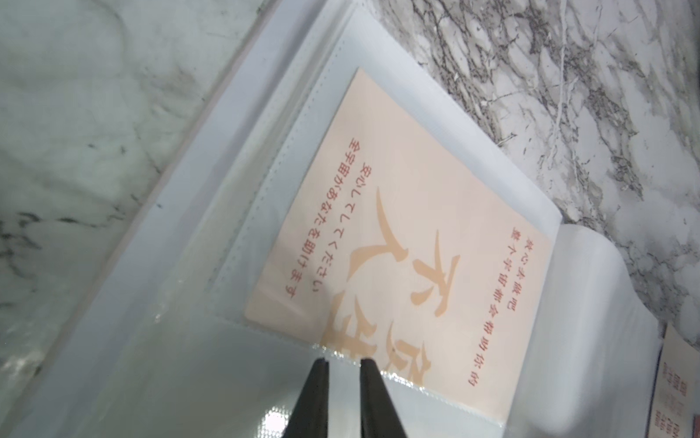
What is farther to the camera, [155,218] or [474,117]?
[474,117]

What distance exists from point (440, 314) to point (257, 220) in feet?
0.287

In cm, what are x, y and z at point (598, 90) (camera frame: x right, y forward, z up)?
(19.3, 23.2, 9.4)

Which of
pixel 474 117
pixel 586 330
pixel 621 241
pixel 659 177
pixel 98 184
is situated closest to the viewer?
pixel 98 184

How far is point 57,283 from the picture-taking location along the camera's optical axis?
0.078 meters

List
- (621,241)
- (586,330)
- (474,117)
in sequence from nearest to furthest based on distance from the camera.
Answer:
(474,117), (586,330), (621,241)

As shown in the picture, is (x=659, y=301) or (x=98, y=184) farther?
(x=659, y=301)

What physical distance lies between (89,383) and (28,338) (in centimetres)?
1.9

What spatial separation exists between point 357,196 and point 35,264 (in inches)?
3.80

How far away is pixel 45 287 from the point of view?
0.077 m

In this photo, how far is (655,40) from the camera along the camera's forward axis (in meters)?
0.288

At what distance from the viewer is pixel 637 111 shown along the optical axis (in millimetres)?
267

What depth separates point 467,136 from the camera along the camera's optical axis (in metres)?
0.139

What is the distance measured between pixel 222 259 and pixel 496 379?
14.0 centimetres

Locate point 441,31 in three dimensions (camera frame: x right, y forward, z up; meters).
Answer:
(0.047, 0.150, 0.091)

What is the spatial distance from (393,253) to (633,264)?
26.9cm

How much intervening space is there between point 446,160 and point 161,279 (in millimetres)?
119

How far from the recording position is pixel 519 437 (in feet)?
0.519

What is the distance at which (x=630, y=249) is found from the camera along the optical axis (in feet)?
0.858

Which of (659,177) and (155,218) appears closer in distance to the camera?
(155,218)

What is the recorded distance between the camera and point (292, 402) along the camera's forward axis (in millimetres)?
100

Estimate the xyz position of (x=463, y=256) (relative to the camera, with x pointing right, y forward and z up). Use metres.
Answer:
(0.052, 0.138, -0.016)

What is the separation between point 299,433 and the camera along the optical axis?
6.6cm
